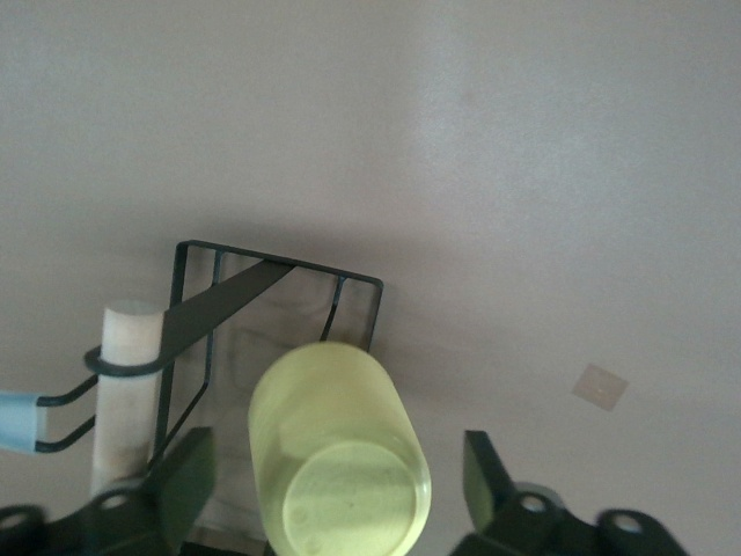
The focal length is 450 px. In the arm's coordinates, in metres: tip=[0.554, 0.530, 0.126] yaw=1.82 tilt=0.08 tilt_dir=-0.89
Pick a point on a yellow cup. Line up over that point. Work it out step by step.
Yellow cup: pixel (342, 446)
Spot straight below the gripper: (343, 442)
Error right in the image ≈ 0.001 m
Error up in the image ≈ 0.006 m
Image right, in the arm's axes = (cos(yaw), sin(yaw)) = (cos(1.82), sin(1.82)) = (-0.247, 0.969)
Image up, in the arm's axes = (-sin(yaw), cos(yaw)) = (-0.969, -0.247)
Move = error right × image right + error up × image up = 0.001 × (-0.247, 0.969) + 0.006 × (-0.969, -0.247) = (-0.006, -0.001) m
New position = tip + move = (0.554, 0.530) + (-0.006, -0.001) = (0.548, 0.529) m
Length of the move = √((-0.006)² + (-0.001)²) = 0.006 m
Lined up to begin with (within 0.02 m)? 0.006 < 0.02, so yes
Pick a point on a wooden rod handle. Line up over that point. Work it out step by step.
Wooden rod handle: pixel (129, 381)
Spot straight below the gripper: (343, 442)
Error right in the image ≈ -0.045 m
Error up in the image ≈ 0.043 m
Image right, in the arm's axes = (cos(yaw), sin(yaw)) = (cos(1.82), sin(1.82)) = (-0.247, 0.969)
Image up, in the arm's axes = (-sin(yaw), cos(yaw)) = (-0.969, -0.247)
Move = error right × image right + error up × image up = -0.045 × (-0.247, 0.969) + 0.043 × (-0.969, -0.247) = (-0.031, -0.054) m
New position = tip + move = (0.554, 0.530) + (-0.031, -0.054) = (0.523, 0.476) m
Length of the move = √((-0.031)² + (-0.054)²) = 0.062 m
Lined up to begin with (within 0.02 m)? 0.062 ≥ 0.02, so no
